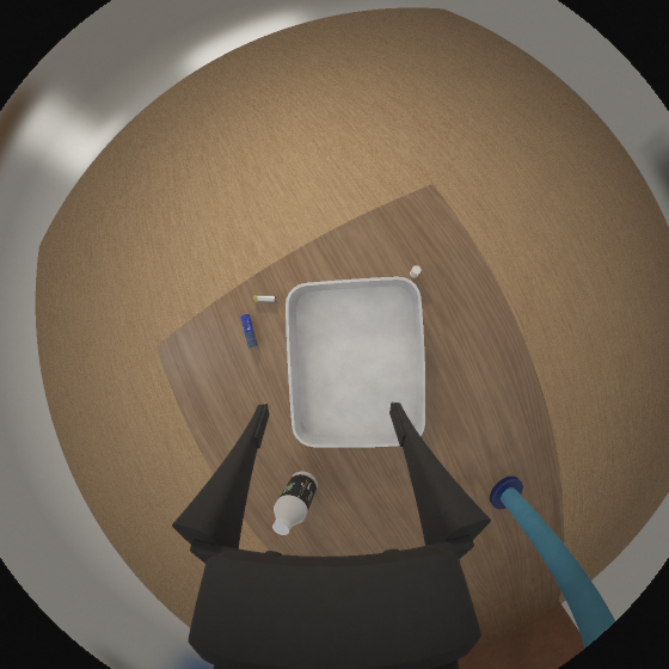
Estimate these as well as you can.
I'd like to know the distance between the battery located at (249, 331) and the point at (114, 261). (Unit: millimetres)

about 2283 mm

i need the depth for the battery located at (249, 331)
(Unit: millimetres)

about 498 mm

So how far away from us is the bin located at (355, 360) in this picture (millimetres)?

about 484 mm

